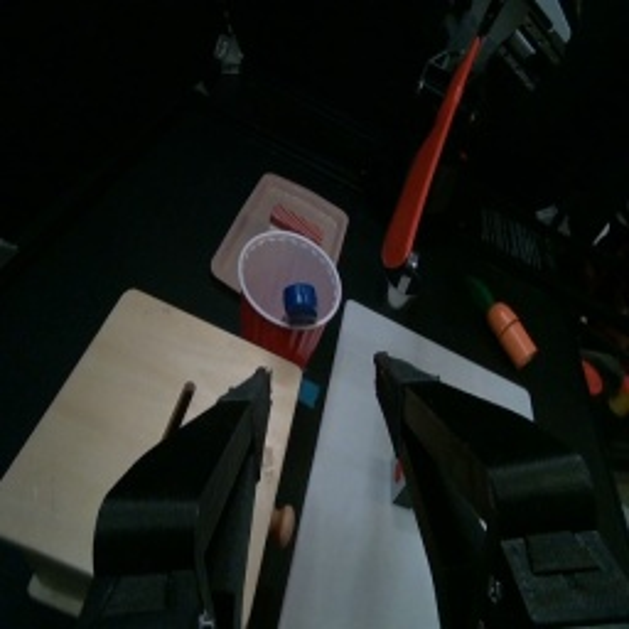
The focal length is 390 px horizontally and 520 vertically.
**Question:** Depth-wise, the spot at [67, 563] or the spot at [362, 374]: which comes first?
**Answer:** The spot at [67, 563].

**Question:** What is the depth value of the spot at [116, 541] (metres)?
**Answer:** 0.069 meters.

**Question:** Not the pixel distance, the real one: how far is the spot at [605, 249] from the spot at [369, 406] (metres)?
**Answer:** 0.652 meters.

**Question:** For this image, determine the depth of the spot at [369, 406]. Give it in metres.
**Answer:** 0.461 meters.

**Question:** From the camera's viewpoint, is the spot at [151, 382] closer in than the spot at [242, 60]?
**Answer:** Yes.

**Question:** For this image, determine the depth of the spot at [605, 249]. Give it in metres.
**Answer:** 0.787 meters.

**Question:** Give the 3D distance separating the spot at [151, 382] and the spot at [116, 541]. Give it in metres.
**Answer:** 0.218 meters.

